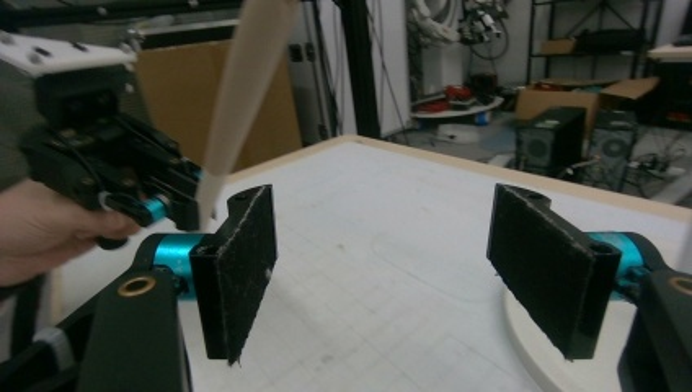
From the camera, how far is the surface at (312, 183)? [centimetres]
56.1 cm
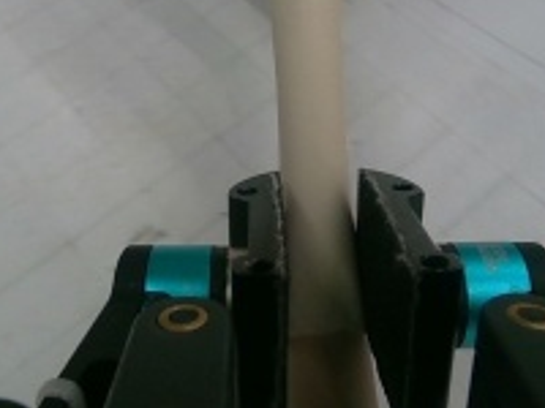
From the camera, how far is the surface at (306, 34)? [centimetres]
11.3 cm
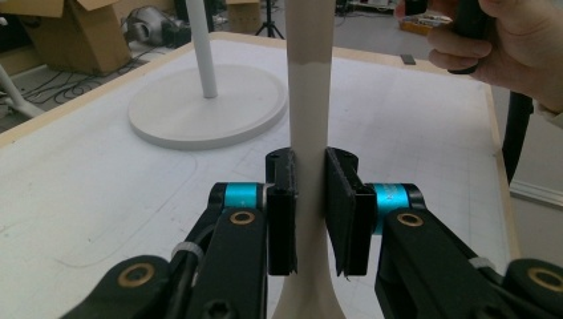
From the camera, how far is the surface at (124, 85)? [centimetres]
44.3 cm
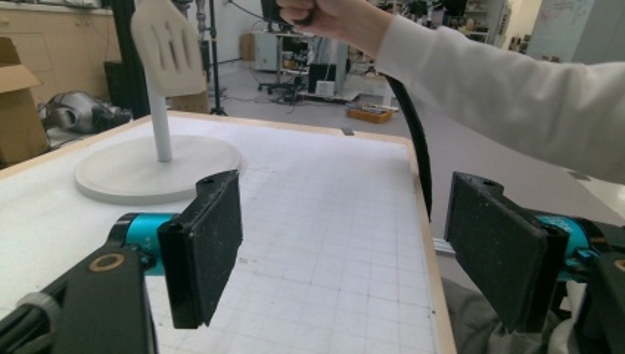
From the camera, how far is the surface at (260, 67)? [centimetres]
466.0 cm
